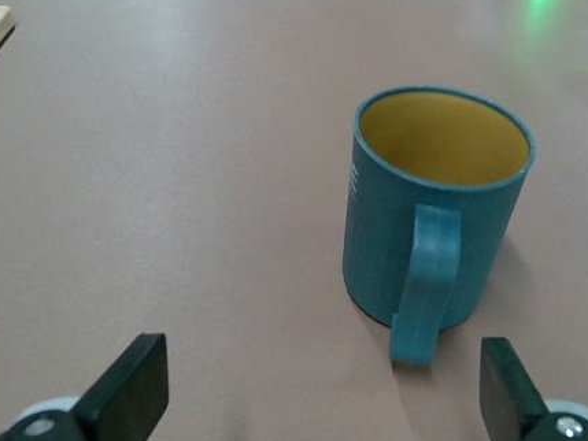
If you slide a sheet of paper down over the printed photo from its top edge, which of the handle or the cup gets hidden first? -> the cup
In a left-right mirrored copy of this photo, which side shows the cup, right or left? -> left
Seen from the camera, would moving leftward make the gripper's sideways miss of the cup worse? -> yes
